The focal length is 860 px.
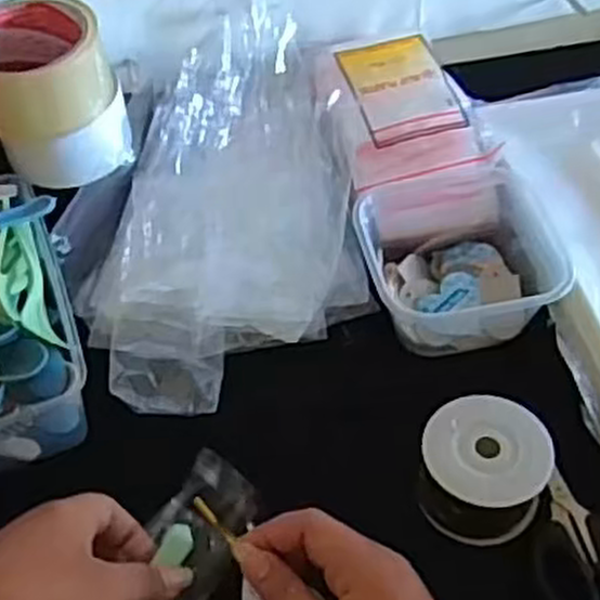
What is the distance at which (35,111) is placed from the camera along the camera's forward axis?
22.03 inches

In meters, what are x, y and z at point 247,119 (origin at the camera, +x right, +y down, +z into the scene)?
(-0.039, -0.132, 0.636)

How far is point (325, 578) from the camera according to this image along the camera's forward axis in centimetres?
40.2

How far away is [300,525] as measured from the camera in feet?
1.353

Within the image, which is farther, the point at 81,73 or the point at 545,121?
the point at 545,121

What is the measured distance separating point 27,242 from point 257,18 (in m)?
0.241

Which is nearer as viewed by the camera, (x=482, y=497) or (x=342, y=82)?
(x=482, y=497)

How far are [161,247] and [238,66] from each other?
16.0cm

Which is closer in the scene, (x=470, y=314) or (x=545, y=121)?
(x=470, y=314)

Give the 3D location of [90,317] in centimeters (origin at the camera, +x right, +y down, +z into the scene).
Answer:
(-14.1, 1.2, 57.5)

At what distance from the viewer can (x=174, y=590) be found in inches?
17.04

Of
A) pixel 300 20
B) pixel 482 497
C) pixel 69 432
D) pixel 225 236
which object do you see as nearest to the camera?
pixel 482 497

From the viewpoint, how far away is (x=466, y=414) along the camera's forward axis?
474 mm

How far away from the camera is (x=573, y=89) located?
68.3 centimetres

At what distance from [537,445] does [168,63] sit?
403 millimetres

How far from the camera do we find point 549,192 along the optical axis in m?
0.579

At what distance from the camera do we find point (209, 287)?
0.565 m

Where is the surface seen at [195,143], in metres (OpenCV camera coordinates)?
(-0.077, -0.114, 0.632)

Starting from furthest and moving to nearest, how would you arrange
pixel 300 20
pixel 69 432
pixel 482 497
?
1. pixel 300 20
2. pixel 69 432
3. pixel 482 497

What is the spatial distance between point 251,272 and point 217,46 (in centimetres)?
20.2

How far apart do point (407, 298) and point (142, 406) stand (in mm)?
185

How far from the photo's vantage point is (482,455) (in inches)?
18.10

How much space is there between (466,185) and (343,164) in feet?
0.289
